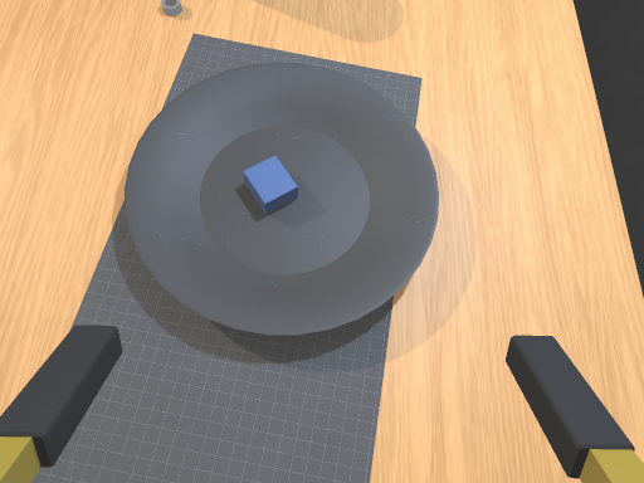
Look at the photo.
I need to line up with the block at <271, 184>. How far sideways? left by 3.6 cm
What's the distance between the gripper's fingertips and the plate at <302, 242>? 23.7 cm
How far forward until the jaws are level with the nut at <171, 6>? 38.9 cm
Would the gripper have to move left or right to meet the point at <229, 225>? left
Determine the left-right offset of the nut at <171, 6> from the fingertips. left by 13.7 cm
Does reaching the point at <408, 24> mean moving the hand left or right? right
